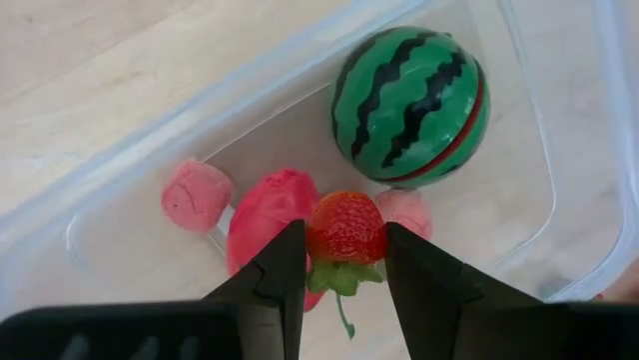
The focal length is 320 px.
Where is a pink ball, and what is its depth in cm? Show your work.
Position in the image: (198, 189)
Endpoints: (178, 225), (213, 167)
Size in the image = sqrt((213 - 178)^2 + (225 - 167)^2) = 68 px
Real size ≈ 2.9 cm
Depth = focal length * real size / size in the image = 320 * 2.9 / 68 = 13.6 cm
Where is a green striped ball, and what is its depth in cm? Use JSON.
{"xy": [411, 100], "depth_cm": 10.4}
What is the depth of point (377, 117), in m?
0.11
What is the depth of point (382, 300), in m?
0.20
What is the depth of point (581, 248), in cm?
22.9
